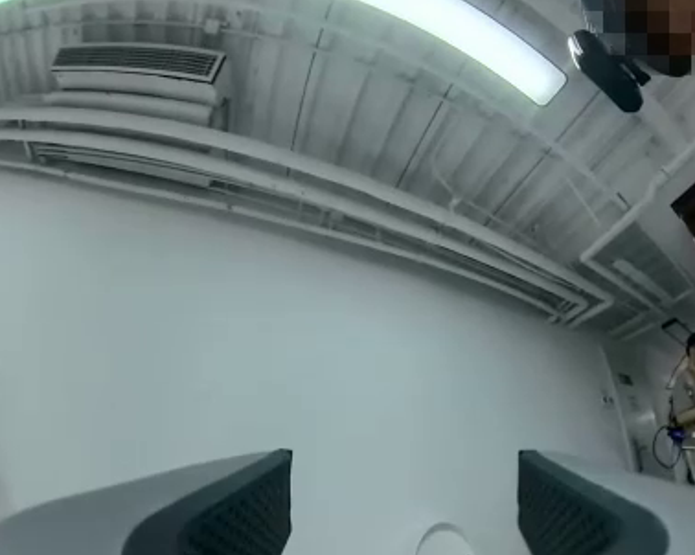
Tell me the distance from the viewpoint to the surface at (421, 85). Maybe 133.3 centimetres.
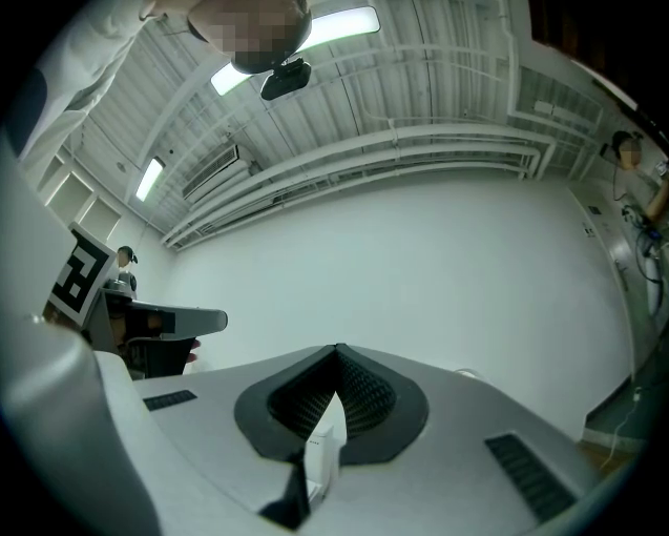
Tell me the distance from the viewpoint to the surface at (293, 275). Maybe 125.7 centimetres.
